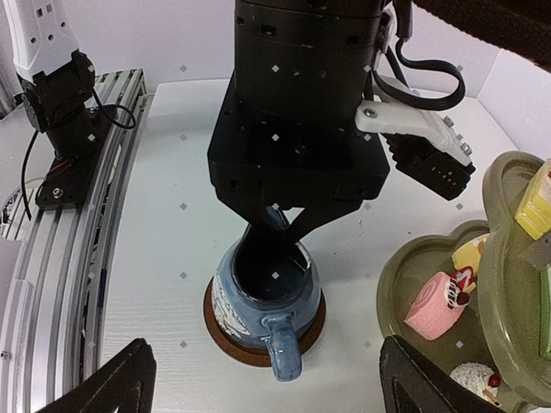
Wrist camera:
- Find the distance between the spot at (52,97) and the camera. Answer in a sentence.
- I'd say 238 mm.
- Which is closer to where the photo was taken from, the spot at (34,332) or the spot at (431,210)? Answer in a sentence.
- The closer one is the spot at (34,332).
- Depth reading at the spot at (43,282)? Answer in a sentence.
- I'd estimate 241 mm.
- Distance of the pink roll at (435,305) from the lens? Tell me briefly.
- Somewhere near 220 mm.
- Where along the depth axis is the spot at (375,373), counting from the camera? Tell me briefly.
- Somewhere near 225 mm.
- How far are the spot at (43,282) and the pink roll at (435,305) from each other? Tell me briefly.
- Looks like 381 mm.
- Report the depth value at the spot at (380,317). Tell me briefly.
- Estimated at 253 mm.
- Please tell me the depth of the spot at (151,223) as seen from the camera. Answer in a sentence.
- That's 308 mm.
